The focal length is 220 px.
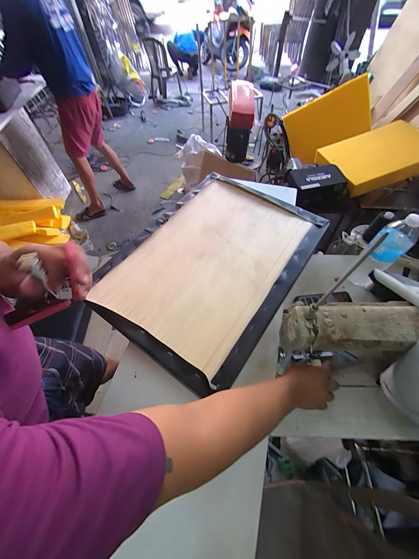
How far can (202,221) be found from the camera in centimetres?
69.7

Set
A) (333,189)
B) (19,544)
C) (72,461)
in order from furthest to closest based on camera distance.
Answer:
(333,189) → (72,461) → (19,544)

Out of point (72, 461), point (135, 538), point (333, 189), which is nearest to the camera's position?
point (72, 461)

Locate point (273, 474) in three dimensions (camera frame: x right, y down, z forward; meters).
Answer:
(0.295, 0.896, 1.027)

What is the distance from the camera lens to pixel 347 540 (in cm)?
61.5

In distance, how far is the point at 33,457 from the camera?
0.150 m

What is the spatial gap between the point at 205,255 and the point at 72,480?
52.3 cm

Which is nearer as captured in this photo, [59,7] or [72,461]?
[72,461]

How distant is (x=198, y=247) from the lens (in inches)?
25.47

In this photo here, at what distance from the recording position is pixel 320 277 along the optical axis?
736 millimetres

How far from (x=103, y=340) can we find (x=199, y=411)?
47.10 inches

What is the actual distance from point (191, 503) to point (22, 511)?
49.6cm

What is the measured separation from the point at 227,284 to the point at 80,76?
6.788 ft

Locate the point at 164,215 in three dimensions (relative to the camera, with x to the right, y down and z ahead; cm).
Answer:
(-14.2, -20.3, 71.0)

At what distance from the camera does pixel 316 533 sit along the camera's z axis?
2.138 feet

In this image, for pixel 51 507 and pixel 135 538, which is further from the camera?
pixel 135 538

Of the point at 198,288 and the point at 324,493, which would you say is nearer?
the point at 198,288

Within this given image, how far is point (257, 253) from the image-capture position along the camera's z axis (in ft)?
2.061

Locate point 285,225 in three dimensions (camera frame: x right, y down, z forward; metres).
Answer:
(0.232, -0.164, 0.685)

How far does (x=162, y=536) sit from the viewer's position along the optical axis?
44.1cm

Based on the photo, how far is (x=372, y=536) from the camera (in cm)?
58.6

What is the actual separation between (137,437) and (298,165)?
168.9cm

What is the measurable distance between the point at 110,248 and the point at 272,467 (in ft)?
6.270
